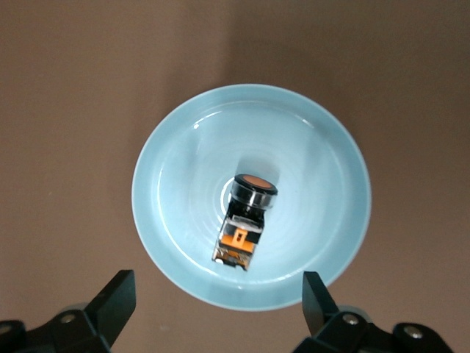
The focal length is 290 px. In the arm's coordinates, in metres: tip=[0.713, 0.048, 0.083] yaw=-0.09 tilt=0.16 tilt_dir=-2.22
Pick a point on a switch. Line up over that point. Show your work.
Switch: pixel (246, 221)
Where the gripper would land: (229, 247)
Error right in the image ~ 0.013 m
Error up in the image ~ 0.021 m
Image right, in the arm's axes = (cos(yaw), sin(yaw)) = (cos(-0.09), sin(-0.09)) = (0.996, -0.090)
Image up, in the arm's axes = (-sin(yaw), cos(yaw)) = (0.090, 0.996)
Move = error right * image right + error up * image up = 0.013 * (0.996, -0.090) + 0.021 * (0.090, 0.996) = (0.015, 0.020) m
Goal = tip + move = (0.713, 0.048) + (0.015, 0.020) = (0.728, 0.068) m
Distance to move = sqrt(0.015**2 + 0.020**2) = 0.025 m
Lined up before moving (within 0.02 m)? 0.025 >= 0.02, so no
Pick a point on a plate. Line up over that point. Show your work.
Plate: pixel (170, 147)
Where the gripper would land: (229, 247)
Error right in the image ~ -0.048 m
Error up in the image ~ 0.073 m
Image right, in the arm's axes = (cos(yaw), sin(yaw)) = (cos(-0.09), sin(-0.09)) = (0.996, -0.090)
Image up, in the arm's axes = (-sin(yaw), cos(yaw)) = (0.090, 0.996)
Move = error right * image right + error up * image up = -0.048 * (0.996, -0.090) + 0.073 * (0.090, 0.996) = (-0.041, 0.077) m
Goal = tip + move = (0.713, 0.048) + (-0.041, 0.077) = (0.672, 0.125) m
Distance to move = sqrt((-0.041)**2 + 0.077**2) = 0.087 m
Lined up before moving (within 0.02 m)? 0.087 >= 0.02, so no
